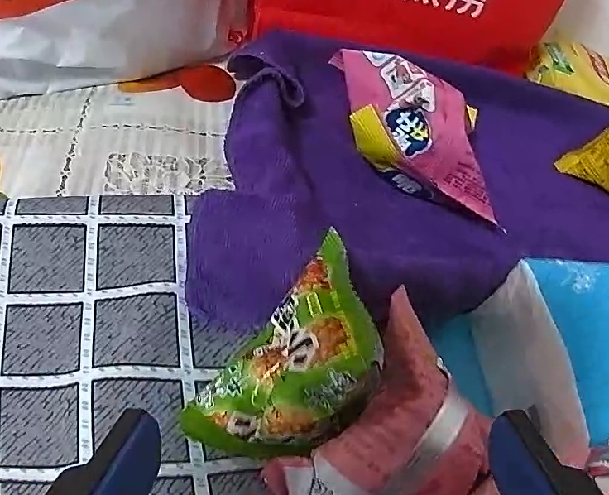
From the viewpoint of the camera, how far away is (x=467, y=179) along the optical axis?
0.266 metres

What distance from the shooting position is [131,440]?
0.091 meters

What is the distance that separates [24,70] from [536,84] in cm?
38.8

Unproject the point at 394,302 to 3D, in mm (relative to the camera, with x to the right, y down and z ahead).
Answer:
(31, 19, 175)

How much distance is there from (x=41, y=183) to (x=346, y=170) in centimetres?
17.4

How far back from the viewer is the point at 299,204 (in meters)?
0.223

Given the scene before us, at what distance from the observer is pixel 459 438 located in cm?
14.4

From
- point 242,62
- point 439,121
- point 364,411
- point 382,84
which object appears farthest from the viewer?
point 242,62

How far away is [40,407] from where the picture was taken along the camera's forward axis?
175mm

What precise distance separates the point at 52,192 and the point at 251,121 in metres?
0.113

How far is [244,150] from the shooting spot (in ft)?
0.817

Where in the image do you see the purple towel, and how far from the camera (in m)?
(400, 202), 0.286 m

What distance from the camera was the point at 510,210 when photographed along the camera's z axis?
306 millimetres

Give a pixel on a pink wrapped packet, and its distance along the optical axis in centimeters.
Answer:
(400, 452), 14.2 centimeters

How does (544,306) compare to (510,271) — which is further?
(510,271)

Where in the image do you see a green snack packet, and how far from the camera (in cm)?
[289,362], 15.9 cm

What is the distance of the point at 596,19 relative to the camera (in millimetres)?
456

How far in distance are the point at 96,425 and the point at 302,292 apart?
9.3 centimetres

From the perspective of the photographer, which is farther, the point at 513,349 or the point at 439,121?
the point at 439,121

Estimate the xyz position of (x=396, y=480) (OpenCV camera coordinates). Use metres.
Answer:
(0.028, 0.070, 0.140)
